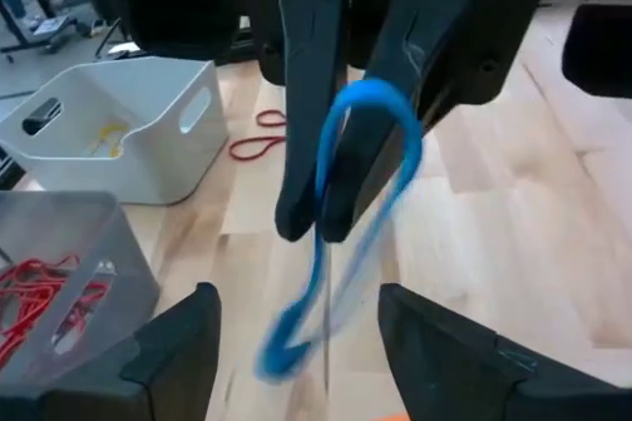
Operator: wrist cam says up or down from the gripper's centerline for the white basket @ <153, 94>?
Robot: Up.
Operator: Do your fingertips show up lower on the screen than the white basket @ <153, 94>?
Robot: Yes.
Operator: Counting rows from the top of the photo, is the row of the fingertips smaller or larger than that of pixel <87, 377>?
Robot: Smaller.
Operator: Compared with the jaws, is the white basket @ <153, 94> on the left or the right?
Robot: Left.
